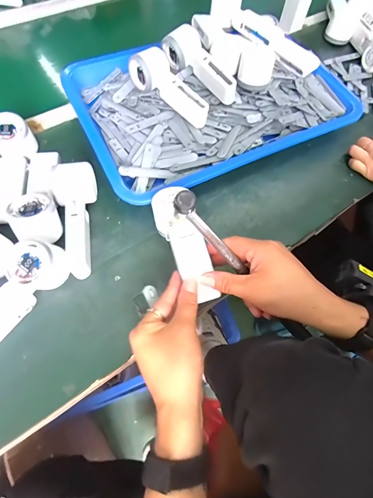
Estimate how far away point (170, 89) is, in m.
0.465
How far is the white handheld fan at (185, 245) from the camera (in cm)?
37.1
